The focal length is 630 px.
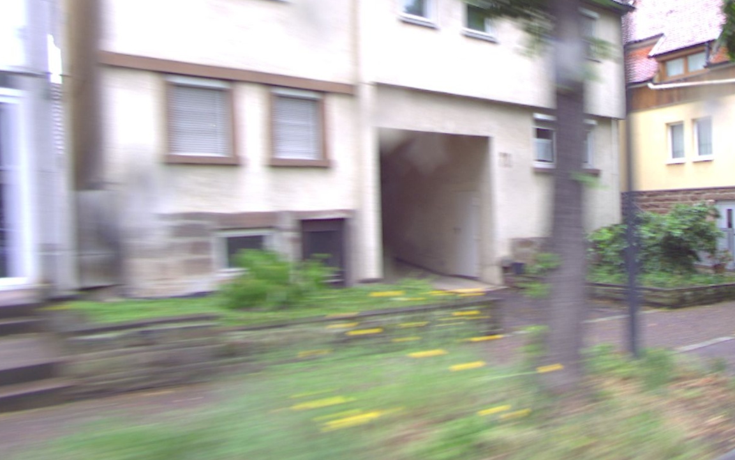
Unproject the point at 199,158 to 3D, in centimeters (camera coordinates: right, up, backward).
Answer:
(-239, 100, -954)

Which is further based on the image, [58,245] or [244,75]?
[244,75]

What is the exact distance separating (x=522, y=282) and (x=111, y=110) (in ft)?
26.3

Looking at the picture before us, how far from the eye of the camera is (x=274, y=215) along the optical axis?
10296 mm

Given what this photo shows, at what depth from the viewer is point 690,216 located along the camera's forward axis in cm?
1219

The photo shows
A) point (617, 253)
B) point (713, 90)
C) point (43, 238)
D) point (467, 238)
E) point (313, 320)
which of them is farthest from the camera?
point (713, 90)

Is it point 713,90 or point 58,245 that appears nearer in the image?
point 58,245

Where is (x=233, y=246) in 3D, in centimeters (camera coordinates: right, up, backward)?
(-202, -24, -1010)

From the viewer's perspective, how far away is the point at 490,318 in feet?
26.1

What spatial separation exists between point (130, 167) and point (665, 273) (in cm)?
902

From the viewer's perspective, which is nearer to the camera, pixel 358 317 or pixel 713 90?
pixel 358 317

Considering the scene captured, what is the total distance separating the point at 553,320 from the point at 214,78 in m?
6.13

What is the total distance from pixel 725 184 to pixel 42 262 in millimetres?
18462

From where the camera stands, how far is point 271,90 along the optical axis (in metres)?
10.3

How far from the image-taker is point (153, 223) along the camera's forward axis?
931cm

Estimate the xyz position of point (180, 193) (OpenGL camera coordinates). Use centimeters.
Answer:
(-264, 50, -951)

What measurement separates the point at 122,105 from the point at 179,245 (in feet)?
6.52

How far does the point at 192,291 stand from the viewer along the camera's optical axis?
9.61 meters

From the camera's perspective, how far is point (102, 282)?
29.0 feet

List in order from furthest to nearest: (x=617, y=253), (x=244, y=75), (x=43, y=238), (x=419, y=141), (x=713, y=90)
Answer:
(x=713, y=90) → (x=419, y=141) → (x=617, y=253) → (x=244, y=75) → (x=43, y=238)

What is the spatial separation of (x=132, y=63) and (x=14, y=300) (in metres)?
3.26

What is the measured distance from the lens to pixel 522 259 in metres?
13.1

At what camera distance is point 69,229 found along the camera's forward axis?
848 cm
